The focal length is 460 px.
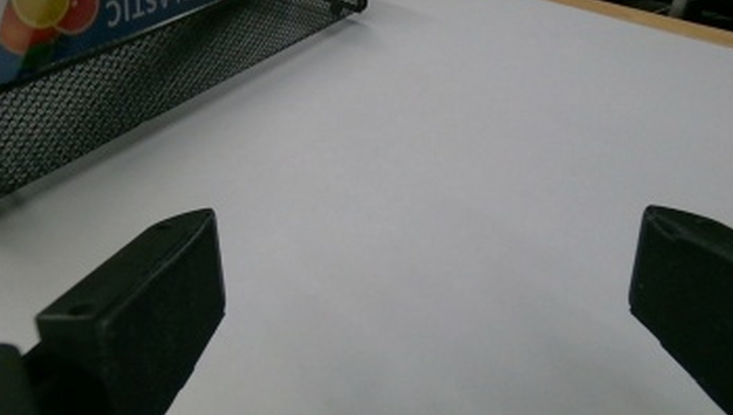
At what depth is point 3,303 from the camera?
20.3 cm

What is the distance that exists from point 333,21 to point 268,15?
0.064m

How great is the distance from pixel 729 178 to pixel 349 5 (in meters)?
0.279

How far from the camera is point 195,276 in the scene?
8.0 centimetres

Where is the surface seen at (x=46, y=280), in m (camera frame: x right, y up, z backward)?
(-0.143, -0.033, -0.210)

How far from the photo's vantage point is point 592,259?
198 mm

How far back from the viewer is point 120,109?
267 millimetres

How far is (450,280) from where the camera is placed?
0.195 meters

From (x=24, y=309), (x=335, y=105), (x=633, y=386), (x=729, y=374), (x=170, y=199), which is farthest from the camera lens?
(x=335, y=105)

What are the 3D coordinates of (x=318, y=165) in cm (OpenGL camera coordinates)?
(-2.6, 2.3, -25.2)

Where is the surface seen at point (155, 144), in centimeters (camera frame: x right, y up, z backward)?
(-12.5, 3.7, -27.4)

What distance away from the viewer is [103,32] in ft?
0.998

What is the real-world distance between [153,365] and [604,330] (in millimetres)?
166

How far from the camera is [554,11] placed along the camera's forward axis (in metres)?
0.370

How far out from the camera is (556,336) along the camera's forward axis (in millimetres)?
175

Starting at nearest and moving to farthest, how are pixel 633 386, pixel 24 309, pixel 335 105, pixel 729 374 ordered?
pixel 729 374 < pixel 633 386 < pixel 24 309 < pixel 335 105

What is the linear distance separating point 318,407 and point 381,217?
0.092 metres

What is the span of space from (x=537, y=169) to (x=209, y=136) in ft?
0.626

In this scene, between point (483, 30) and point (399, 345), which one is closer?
point (399, 345)

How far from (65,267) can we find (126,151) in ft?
0.274

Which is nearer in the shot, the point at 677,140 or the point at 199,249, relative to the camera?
the point at 199,249

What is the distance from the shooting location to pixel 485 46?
13.13 inches

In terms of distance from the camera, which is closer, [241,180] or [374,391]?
[374,391]
